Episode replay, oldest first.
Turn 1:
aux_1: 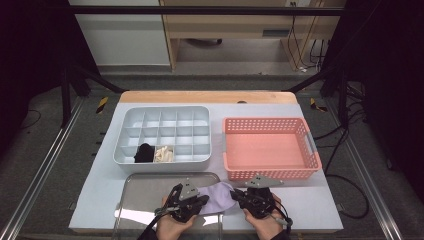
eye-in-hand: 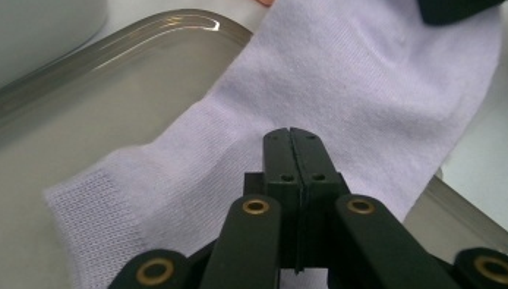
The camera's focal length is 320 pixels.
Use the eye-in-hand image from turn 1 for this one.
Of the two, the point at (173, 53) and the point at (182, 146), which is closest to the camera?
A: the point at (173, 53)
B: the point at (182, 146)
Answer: B
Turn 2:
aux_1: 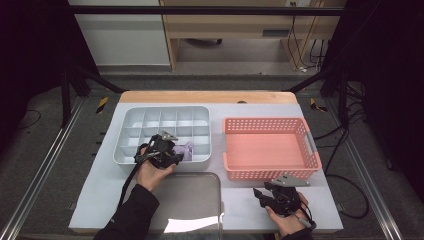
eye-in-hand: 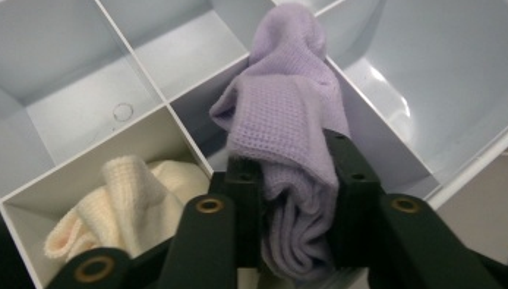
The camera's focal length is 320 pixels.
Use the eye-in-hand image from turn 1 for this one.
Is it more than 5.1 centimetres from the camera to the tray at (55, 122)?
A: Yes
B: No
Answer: A
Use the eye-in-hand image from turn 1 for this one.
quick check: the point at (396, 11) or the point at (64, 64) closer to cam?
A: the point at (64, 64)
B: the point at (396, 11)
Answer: B
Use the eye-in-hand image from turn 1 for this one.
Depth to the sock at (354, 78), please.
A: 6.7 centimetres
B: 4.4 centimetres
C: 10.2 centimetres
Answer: C
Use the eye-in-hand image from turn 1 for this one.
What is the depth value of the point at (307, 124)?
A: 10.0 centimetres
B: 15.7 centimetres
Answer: A
